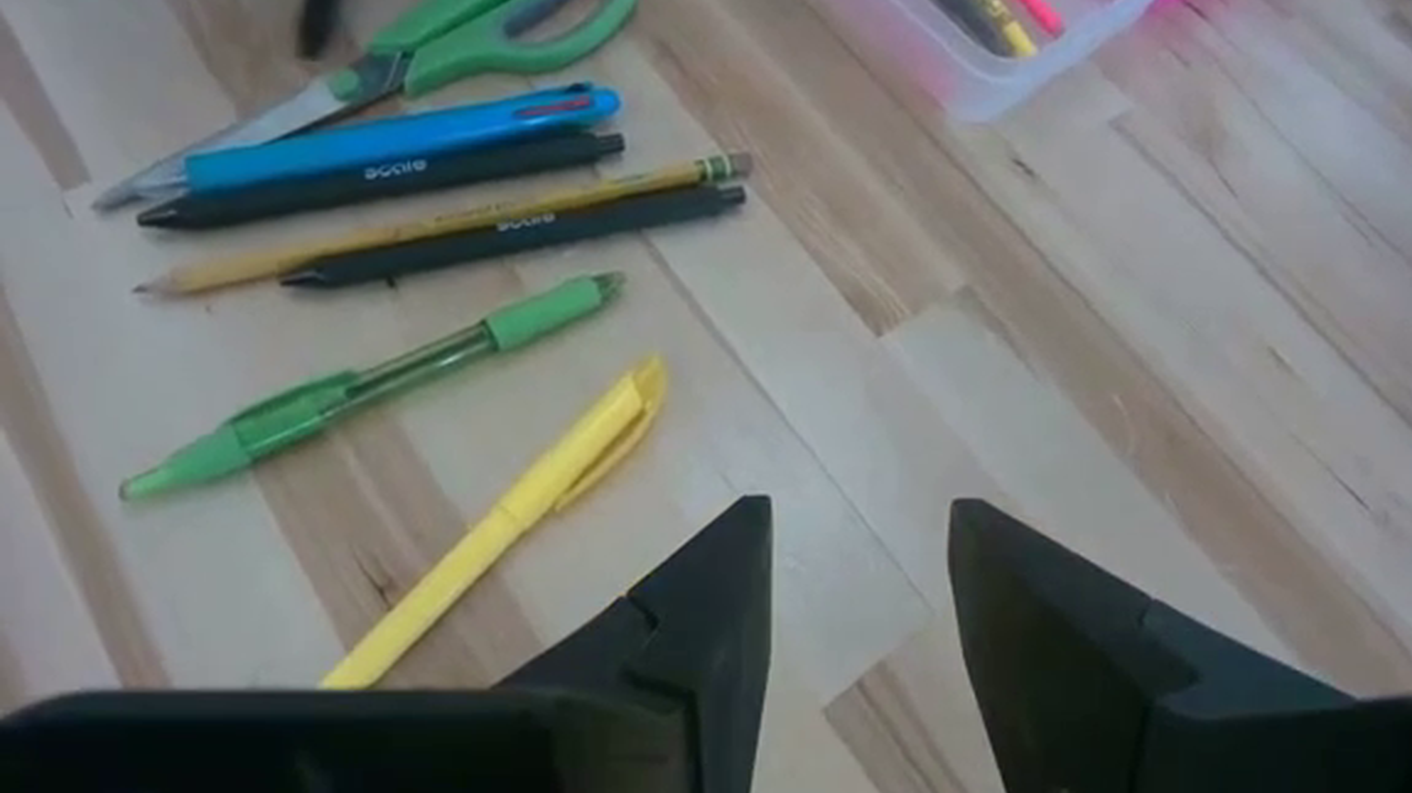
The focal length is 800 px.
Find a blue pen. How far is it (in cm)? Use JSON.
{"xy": [570, 106], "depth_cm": 27.1}
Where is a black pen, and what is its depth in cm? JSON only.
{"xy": [433, 173], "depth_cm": 25.4}
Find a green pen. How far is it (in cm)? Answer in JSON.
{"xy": [290, 418], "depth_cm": 21.3}
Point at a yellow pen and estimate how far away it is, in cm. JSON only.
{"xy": [607, 430], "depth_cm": 22.8}
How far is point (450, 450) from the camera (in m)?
0.226
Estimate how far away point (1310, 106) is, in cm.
36.8
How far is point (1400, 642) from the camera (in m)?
0.257
